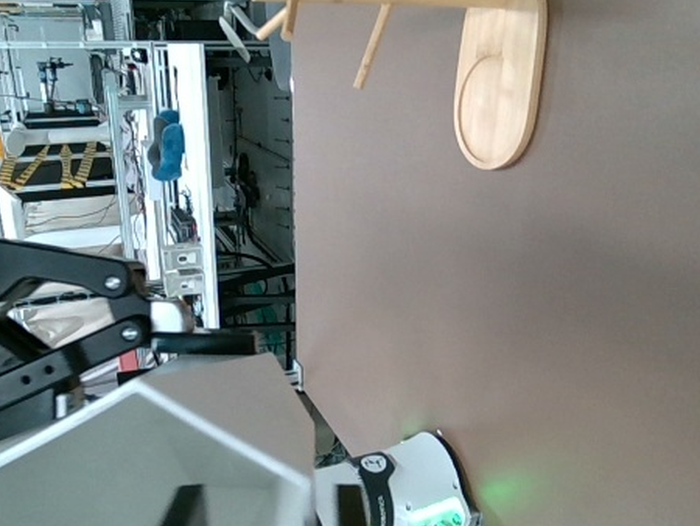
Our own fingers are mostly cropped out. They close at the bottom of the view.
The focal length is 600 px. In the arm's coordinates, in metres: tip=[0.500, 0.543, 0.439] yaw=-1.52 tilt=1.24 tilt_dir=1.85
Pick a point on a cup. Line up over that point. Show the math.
Cup: at (119, 495)
Spot straight below the gripper: (267, 515)
Offset right in the picture ≈ -0.018 m
Offset up in the picture ≈ 0.004 m
Picture right, in the arm's axes = (cos(yaw), sin(yaw)) = (cos(-1.52), sin(-1.52)) = (0.051, -0.999)
Picture up, in the arm's axes = (-sin(yaw), cos(yaw)) = (0.999, 0.051)
Move = offset right · picture right + offset up · picture up = -0.018 · (0.051, -0.999) + 0.004 · (0.999, 0.051) = (0.003, 0.018) m
Target = tip + move = (0.500, 0.543) + (0.003, 0.018) = (0.503, 0.561) m
Distance to move = √(0.003² + 0.018²) = 0.018 m
Already lined up (within 0.02 m)? 0.018 < 0.02, so yes
